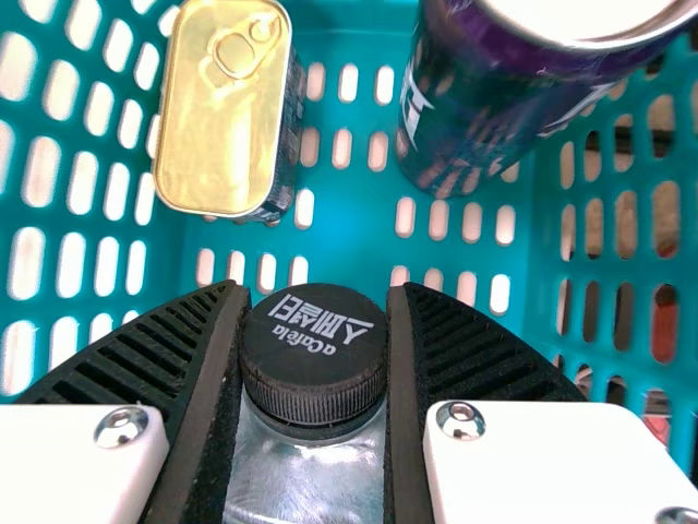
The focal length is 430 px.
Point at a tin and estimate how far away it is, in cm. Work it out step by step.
Position in the image: (226, 161)
Endpoints: (163, 98), (301, 116)
Size in the image = √((301 - 163)² + (116 - 98)²) = 139 px
Actual size ≈ 6.7 cm
Distance = focal length · actual size / size in the image = 430 · 6.7 / 139 = 20.7 cm
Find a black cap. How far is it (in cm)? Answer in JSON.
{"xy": [313, 355], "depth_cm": 10.3}
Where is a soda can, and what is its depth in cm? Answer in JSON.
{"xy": [503, 71], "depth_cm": 9.3}
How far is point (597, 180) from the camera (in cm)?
17.6
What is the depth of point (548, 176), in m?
0.216
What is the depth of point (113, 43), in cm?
18.6
